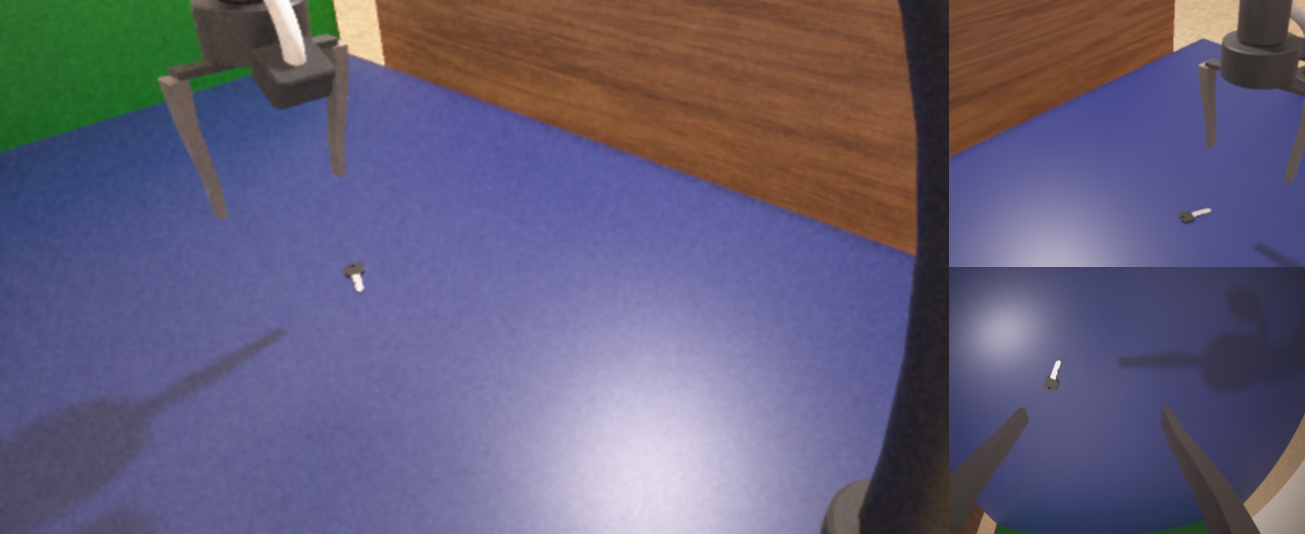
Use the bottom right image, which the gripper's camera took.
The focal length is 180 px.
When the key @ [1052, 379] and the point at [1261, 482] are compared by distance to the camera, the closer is the key @ [1052, 379].
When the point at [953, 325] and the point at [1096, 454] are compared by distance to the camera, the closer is the point at [953, 325].
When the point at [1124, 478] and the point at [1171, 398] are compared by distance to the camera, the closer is the point at [1171, 398].
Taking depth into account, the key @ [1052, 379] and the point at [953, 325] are 19.5 cm apart.
